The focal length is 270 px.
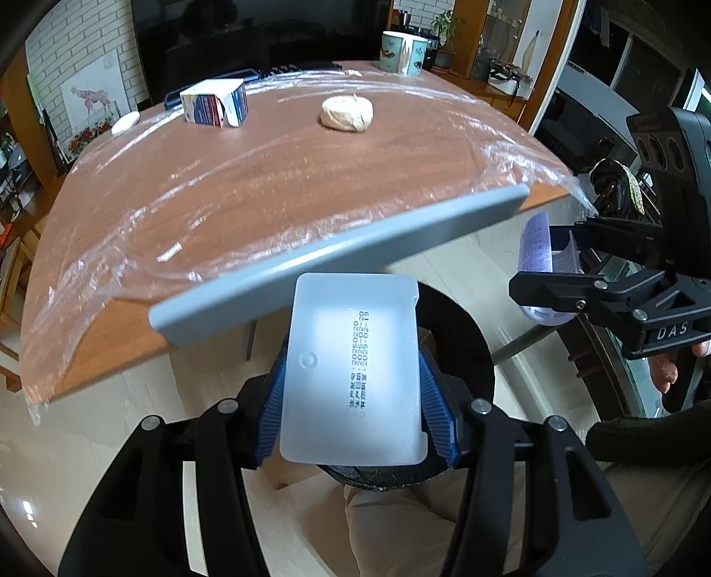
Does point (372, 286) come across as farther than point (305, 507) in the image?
No

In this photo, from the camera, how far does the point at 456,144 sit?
9.77 inches

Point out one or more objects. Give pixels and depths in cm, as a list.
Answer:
- frosted white plastic box (353,369): 9.8 cm
- crumpled white wad (347,113): 22.1 cm
- small blue-and-white carton (213,104): 21.6 cm
- black bin (462,337): 30.7 cm

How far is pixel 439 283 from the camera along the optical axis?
1.127m

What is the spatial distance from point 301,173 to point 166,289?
13.3 centimetres

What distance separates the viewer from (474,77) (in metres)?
1.502

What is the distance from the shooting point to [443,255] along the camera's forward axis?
3.932ft

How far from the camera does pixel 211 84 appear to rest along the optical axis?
0.220 meters

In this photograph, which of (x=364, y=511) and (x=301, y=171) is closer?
(x=301, y=171)

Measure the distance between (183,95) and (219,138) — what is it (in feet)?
0.324

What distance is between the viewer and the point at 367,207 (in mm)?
186

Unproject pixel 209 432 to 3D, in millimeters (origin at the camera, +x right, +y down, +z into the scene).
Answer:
(-40, 40, 61)

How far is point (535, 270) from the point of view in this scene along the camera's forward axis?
11.7 centimetres

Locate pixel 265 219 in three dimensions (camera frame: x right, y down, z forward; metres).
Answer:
(-0.059, -0.048, 0.174)

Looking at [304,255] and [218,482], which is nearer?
[218,482]

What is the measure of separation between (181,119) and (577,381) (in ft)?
5.206

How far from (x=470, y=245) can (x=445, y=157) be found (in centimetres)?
112.8

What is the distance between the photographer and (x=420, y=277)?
1.131m
